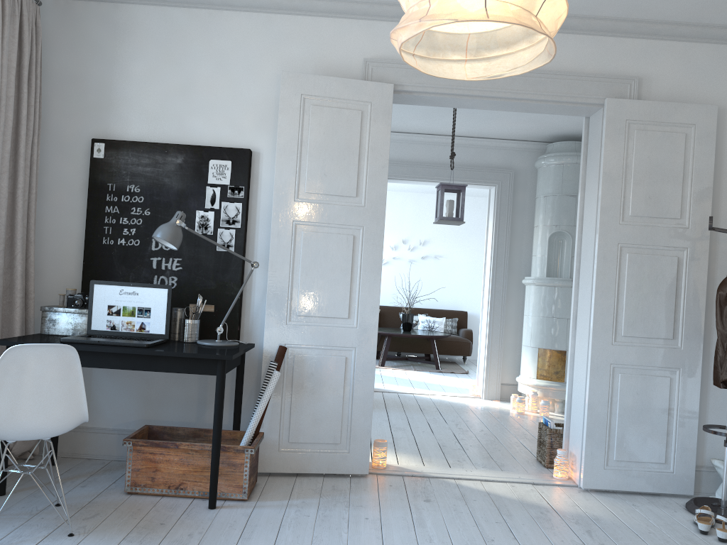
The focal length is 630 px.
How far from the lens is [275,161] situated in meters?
3.63

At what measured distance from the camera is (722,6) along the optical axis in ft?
11.5

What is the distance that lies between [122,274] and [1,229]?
26.5 inches

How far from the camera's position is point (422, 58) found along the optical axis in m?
1.37

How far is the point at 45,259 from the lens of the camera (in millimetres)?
3799

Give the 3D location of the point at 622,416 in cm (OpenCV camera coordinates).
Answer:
(154, 79, 374)

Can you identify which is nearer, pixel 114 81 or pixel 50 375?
pixel 50 375

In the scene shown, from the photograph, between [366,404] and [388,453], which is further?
[388,453]

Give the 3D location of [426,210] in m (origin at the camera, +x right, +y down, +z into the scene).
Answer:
(1.08, -1.27, 10.84)

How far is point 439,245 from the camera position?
10.8 metres

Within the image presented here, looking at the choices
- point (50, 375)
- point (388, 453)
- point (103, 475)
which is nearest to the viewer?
point (50, 375)

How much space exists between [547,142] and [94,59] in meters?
4.67

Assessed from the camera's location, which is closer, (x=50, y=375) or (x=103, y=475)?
(x=50, y=375)

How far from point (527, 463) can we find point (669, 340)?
49.6 inches

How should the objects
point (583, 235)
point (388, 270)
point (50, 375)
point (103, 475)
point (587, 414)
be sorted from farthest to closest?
point (388, 270) → point (583, 235) → point (587, 414) → point (103, 475) → point (50, 375)

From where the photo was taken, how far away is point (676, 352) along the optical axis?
12.3ft

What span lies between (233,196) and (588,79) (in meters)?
2.25

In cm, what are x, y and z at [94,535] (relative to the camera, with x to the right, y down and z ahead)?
(-114, 107, 268)

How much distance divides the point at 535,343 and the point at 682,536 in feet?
10.9

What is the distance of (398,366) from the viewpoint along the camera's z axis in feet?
30.1

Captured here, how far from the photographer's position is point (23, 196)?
350 cm

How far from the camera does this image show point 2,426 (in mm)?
2501

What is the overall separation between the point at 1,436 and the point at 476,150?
18.0ft
